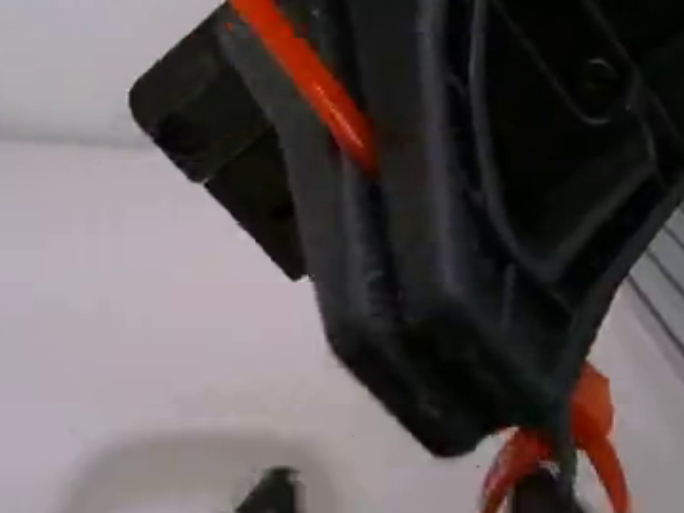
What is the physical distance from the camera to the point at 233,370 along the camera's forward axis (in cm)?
51.8

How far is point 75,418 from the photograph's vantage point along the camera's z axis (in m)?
0.47

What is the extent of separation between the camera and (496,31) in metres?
0.10

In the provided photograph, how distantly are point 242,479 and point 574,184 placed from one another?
1.144 ft

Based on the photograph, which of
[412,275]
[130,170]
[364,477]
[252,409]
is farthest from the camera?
[130,170]

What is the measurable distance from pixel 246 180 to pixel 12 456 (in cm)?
36.1

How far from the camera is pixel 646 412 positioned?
0.50 m

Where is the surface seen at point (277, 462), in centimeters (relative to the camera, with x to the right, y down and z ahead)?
(-3.5, 11.4, 42.2)

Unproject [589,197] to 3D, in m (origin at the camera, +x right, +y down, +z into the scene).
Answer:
(0.033, -0.008, 0.098)

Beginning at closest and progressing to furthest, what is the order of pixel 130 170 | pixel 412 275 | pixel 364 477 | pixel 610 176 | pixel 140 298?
pixel 412 275 < pixel 610 176 < pixel 364 477 < pixel 140 298 < pixel 130 170

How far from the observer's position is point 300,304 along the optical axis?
0.60m

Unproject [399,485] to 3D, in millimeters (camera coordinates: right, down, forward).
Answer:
(33, 131, 429)

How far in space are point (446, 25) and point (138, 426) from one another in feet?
1.40

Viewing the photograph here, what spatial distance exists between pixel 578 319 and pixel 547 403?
0.047 ft

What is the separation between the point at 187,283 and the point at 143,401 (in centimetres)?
15.2

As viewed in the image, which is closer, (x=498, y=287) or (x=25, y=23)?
(x=498, y=287)

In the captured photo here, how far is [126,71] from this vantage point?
0.86 m

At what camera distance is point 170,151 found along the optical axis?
0.449ft

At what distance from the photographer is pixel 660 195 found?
0.341 feet

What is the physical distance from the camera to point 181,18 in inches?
32.75

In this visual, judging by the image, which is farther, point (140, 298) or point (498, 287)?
point (140, 298)

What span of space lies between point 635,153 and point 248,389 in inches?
16.59

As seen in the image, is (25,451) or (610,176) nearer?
(610,176)
